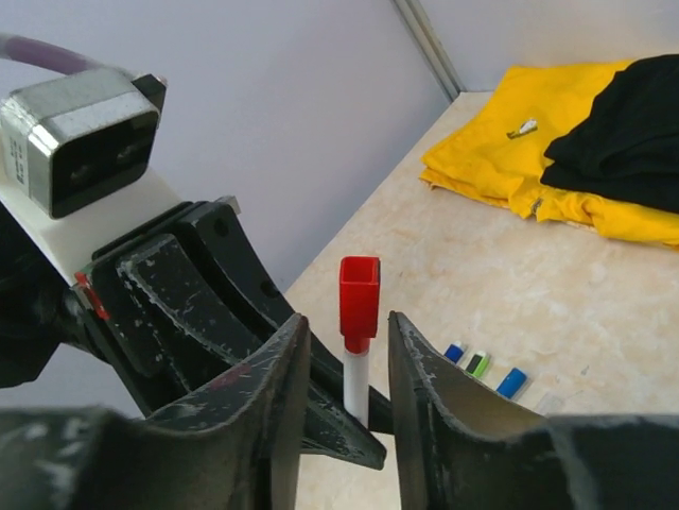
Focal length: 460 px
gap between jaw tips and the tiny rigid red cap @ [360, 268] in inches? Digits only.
0.7
